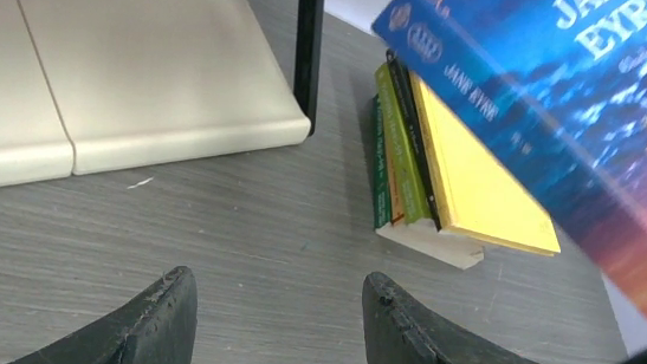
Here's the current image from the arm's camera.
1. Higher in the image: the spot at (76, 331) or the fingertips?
The fingertips
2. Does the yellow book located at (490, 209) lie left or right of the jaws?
Right
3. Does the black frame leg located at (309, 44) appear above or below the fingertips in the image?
Above
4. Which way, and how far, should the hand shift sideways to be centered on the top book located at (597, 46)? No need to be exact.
Right by 13 cm
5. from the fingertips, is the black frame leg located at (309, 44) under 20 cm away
No
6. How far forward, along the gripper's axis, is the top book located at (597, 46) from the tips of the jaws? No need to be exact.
11 cm
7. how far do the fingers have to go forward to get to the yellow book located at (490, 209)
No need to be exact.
23 cm
